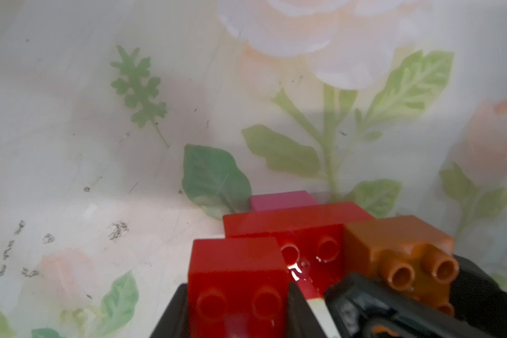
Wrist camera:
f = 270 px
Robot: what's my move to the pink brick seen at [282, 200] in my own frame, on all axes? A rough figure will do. Right 0.02 m, then up 0.00 m, then forward 0.05 m.
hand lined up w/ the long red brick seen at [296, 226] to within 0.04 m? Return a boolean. True
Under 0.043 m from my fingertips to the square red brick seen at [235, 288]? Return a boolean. True
